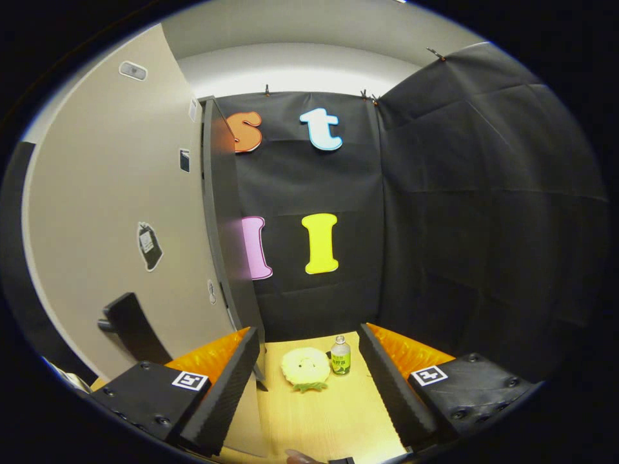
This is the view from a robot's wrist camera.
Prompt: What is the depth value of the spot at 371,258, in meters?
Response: about 0.979 m

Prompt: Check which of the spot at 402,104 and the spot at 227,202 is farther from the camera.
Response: the spot at 402,104

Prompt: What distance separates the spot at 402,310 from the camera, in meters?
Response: about 0.876 m

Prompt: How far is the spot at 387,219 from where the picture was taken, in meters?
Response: about 0.950 m

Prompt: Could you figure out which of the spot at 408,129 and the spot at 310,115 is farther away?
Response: the spot at 310,115

